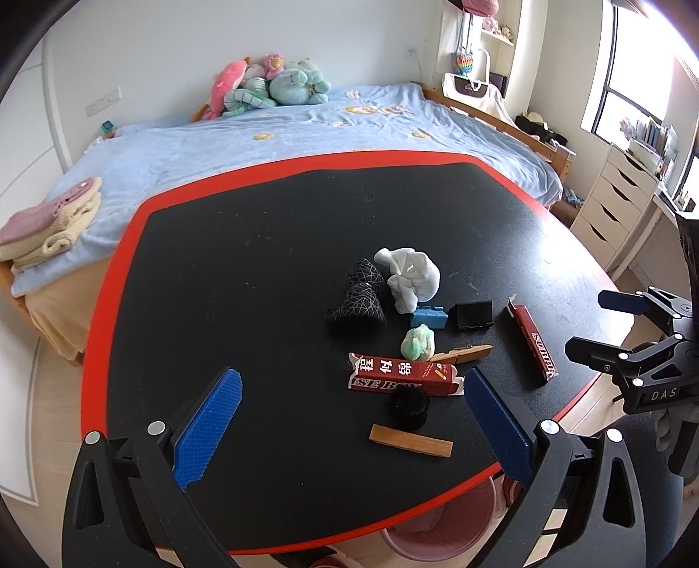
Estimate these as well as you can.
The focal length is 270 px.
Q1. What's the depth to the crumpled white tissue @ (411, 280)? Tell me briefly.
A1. Estimated at 9 in.

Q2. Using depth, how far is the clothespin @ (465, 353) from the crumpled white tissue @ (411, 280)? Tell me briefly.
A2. Roughly 3 in.

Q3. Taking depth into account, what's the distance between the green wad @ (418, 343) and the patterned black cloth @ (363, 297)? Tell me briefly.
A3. About 2 in apart.

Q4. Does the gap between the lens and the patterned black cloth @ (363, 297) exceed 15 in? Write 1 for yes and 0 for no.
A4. 0

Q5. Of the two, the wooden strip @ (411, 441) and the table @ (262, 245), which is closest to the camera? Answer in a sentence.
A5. The wooden strip is the nearer one.

